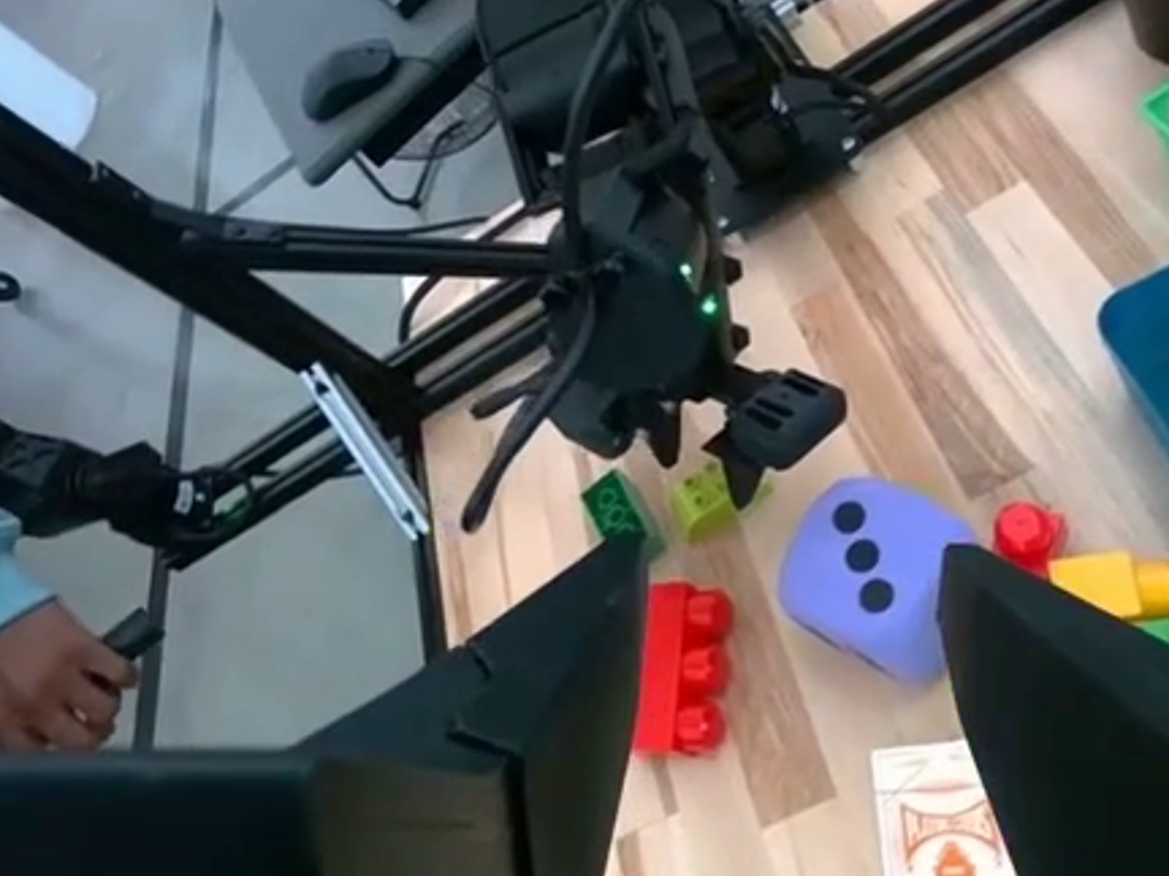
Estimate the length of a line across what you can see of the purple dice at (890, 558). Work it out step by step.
Real span ≈ 7.9 cm
Edges: (847, 646), (921, 498)
Span in the image = √((921 - 847)² + (646 - 498)²) = 165 px
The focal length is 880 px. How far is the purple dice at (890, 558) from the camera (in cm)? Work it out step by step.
Distance from the camera = focal length · real span / span in the image = 880 · 7.9 / 165 = 42.1 cm
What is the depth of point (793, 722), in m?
0.485
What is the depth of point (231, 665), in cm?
199.6
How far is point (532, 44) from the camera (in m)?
0.362
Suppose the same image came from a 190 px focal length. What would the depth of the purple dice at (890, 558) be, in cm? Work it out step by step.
Distance from the camera = focal length · real span / span in the image = 190 · 7.9 / 165 = 9.1 cm
